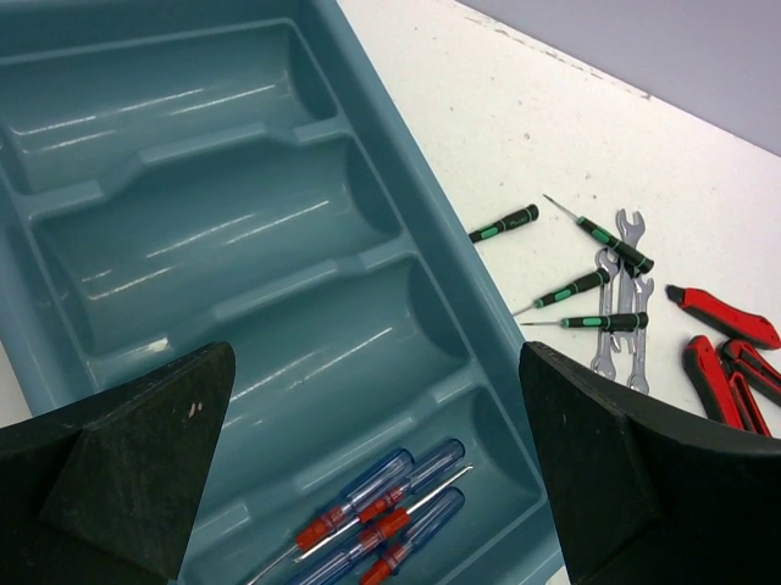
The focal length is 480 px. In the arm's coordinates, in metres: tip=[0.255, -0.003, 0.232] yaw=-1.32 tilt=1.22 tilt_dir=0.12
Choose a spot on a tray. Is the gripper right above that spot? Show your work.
Tray: pixel (376, 354)
Going straight down, the gripper lands at: (283, 411)
Gap right in the image ≈ 0.075 m
Gap up in the image ≈ 0.049 m
Image right, in the arm's axes = (cos(yaw), sin(yaw)) = (cos(-1.32), sin(-1.32)) = (0.248, -0.969)
Image up, in the arm's axes = (-sin(yaw), cos(yaw)) = (0.969, 0.248)
Move = gap right × image right + gap up × image up = 0.075 × (0.248, -0.969) + 0.049 × (0.969, 0.248) = (0.066, -0.061) m
Target = tip + move = (0.255, -0.003) + (0.066, -0.061) = (0.321, -0.064) m
Length of the move = √(0.066² + (-0.061)²) = 0.090 m
Lined up (within 0.02 m)? 0.090 ≥ 0.02, so no
